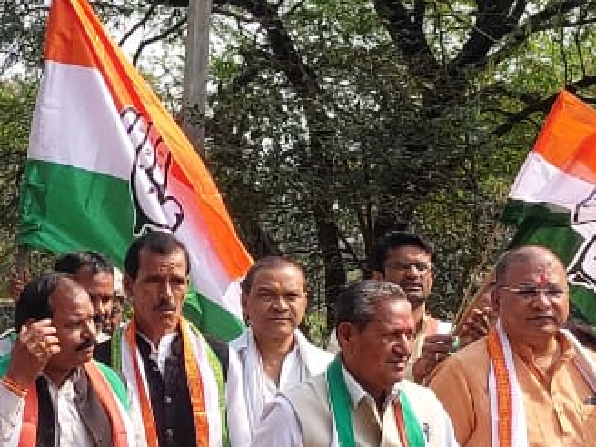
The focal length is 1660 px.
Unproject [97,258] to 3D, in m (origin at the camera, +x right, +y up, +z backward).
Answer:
(-0.62, -0.11, -5.14)

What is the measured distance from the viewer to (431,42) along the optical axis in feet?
44.6

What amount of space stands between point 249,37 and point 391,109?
73.0 inches

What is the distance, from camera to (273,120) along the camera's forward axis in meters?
12.7

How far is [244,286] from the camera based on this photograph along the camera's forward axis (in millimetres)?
7148

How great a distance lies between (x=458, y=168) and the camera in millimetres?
12459

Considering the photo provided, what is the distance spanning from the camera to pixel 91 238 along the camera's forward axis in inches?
232

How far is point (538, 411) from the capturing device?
5.05 meters

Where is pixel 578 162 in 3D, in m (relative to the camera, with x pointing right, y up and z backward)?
(0.97, 0.21, -6.04)

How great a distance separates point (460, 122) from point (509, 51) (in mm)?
848

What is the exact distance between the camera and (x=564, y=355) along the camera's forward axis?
5177 mm

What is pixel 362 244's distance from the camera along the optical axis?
43.8 feet

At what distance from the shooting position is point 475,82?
12429mm

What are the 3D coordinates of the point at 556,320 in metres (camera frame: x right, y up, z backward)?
(0.75, -0.29, -4.99)

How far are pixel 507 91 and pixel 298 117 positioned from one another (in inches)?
60.6

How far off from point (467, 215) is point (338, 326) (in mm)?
8147

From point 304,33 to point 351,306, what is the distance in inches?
352
